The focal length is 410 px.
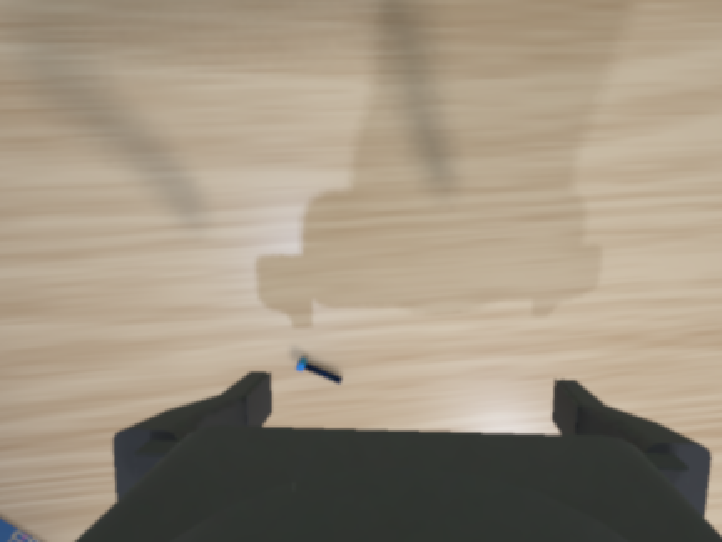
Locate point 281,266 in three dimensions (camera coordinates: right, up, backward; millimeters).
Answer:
(-33, 2, -186)

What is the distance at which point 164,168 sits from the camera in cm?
17.6

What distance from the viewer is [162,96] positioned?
0.169m

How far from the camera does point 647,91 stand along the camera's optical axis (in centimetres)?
16.3

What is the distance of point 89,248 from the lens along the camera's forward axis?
18.5cm

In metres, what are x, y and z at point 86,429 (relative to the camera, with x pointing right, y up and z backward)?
(-0.123, -0.073, -0.208)

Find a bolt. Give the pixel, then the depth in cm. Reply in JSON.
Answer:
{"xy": [318, 370], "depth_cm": 19.5}

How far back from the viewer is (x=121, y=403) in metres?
0.205

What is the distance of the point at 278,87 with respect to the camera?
167 mm

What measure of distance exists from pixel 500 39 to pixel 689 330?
0.172 m

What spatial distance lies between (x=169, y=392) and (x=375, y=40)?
0.178 m

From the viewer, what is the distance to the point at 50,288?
0.190 m

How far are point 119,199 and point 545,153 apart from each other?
17.9 cm

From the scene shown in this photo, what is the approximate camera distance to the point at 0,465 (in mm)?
213
